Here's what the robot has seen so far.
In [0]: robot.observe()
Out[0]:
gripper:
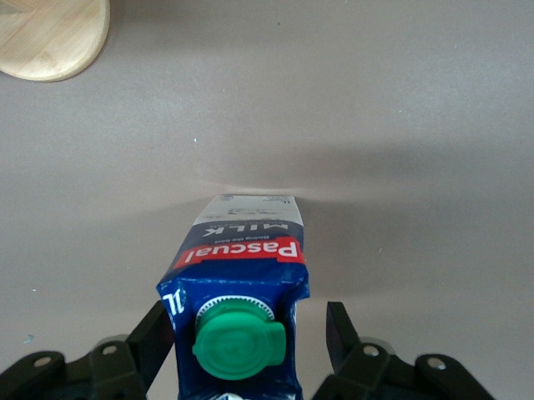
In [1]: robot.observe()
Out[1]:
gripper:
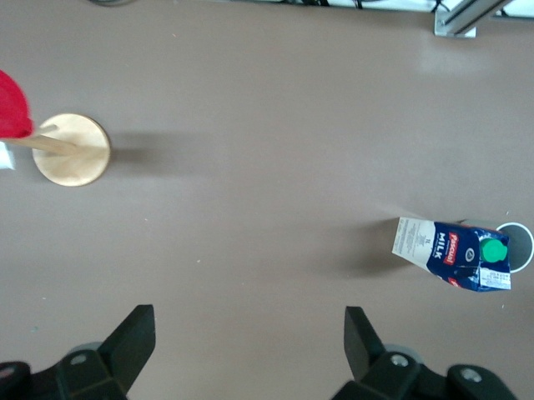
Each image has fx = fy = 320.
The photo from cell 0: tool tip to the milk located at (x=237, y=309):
45 millimetres
